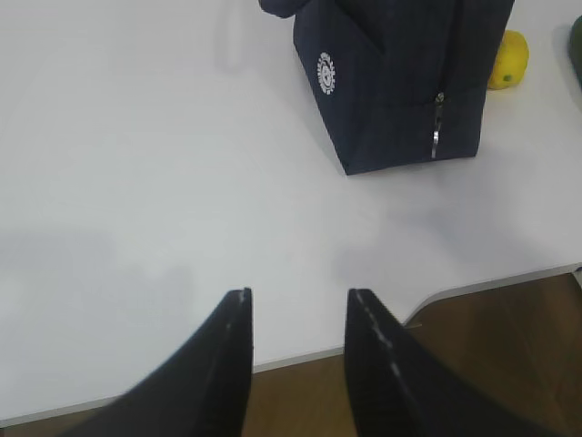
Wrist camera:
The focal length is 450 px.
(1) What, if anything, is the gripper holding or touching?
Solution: The gripper is open and holds nothing.
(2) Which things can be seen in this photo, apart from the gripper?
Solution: white table, dark navy bag, lemon, dark green item, brown floor
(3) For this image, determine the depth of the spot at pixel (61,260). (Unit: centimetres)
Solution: 38.1 cm
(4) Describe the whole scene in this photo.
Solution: A white tabletop fills most of the view, with a dark navy bag standing near the top and a yellow lemon partly visible beside it. A dark green item is cut off at the right edge. Brown flooring shows below the table, and two dark gripper fingers reach in from the bottom.
